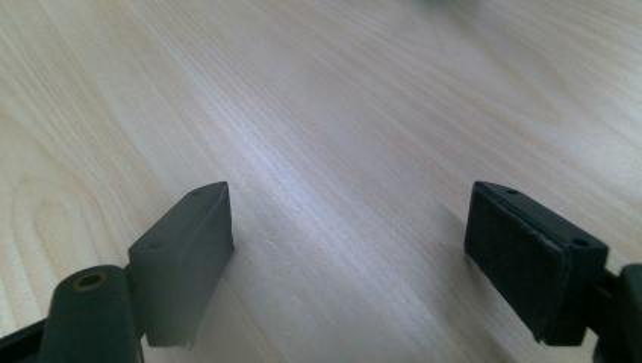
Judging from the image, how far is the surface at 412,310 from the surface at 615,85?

13.3 cm

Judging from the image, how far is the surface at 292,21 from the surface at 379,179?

9.1 cm

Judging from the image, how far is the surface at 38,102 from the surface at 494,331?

18.4 cm

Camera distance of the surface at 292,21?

15.6 cm

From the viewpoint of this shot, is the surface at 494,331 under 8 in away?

yes

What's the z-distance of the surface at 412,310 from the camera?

9.6 cm

